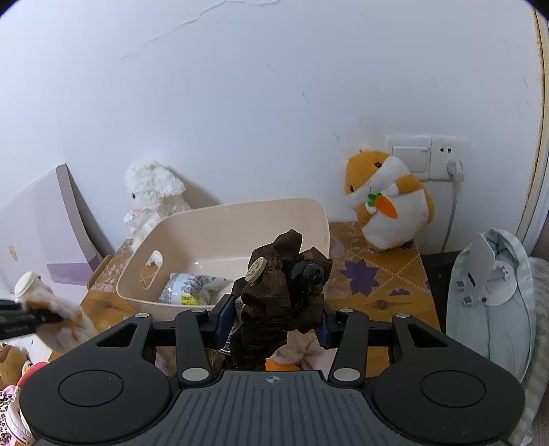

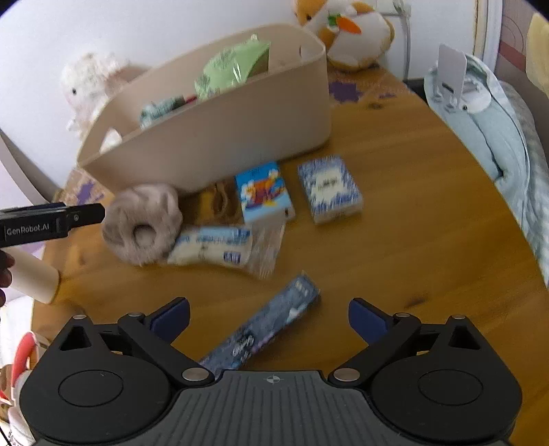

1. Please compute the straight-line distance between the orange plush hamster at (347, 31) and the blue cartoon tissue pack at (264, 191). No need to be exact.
Around 31 cm, point to point.
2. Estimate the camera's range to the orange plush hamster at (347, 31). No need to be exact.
I'd estimate 29 cm.
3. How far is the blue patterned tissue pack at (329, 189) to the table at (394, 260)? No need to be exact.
~9 cm
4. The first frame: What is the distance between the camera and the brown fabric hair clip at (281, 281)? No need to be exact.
Maybe 12 cm.
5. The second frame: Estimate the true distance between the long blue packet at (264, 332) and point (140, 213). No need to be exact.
17 cm or so.
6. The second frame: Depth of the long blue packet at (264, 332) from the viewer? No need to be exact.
I'd say 18 cm.
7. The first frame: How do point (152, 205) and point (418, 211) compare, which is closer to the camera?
Point (418, 211) is in front.
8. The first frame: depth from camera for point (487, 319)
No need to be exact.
The camera is 31 cm from point (487, 319).
